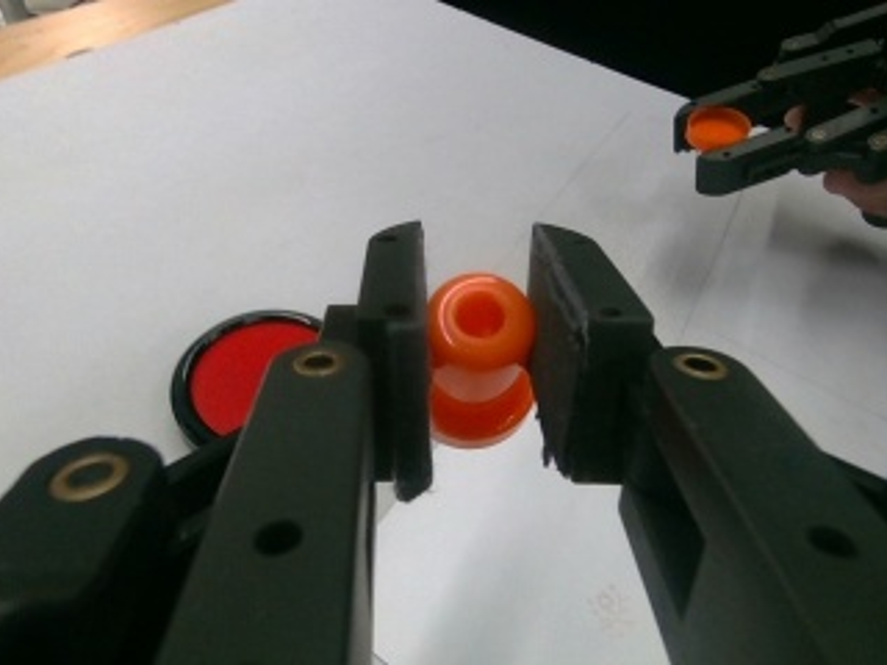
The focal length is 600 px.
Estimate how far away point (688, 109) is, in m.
0.285
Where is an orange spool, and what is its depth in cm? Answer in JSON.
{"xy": [478, 308], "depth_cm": 10.4}
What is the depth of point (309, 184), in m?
0.316
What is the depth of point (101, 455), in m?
0.062
